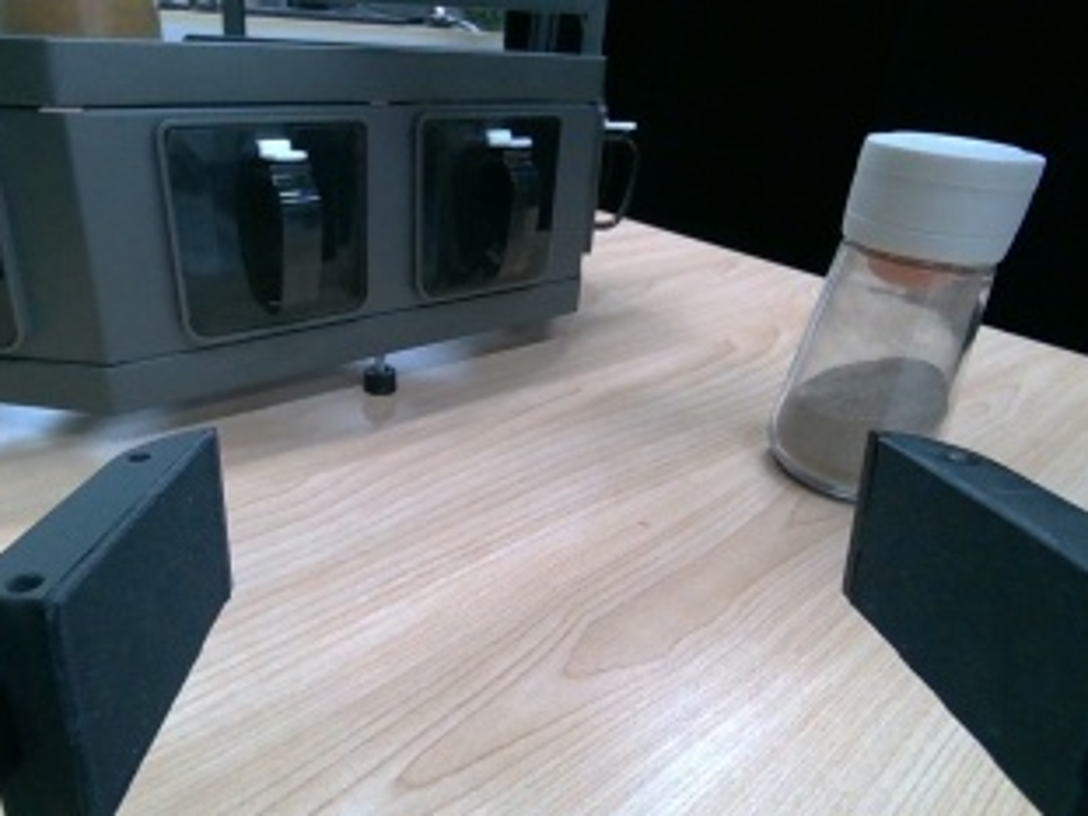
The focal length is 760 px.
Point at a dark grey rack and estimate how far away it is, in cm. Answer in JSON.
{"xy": [166, 225], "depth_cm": 26.4}
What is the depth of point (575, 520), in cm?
27.1
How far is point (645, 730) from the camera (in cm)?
18.8
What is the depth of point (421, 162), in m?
0.31
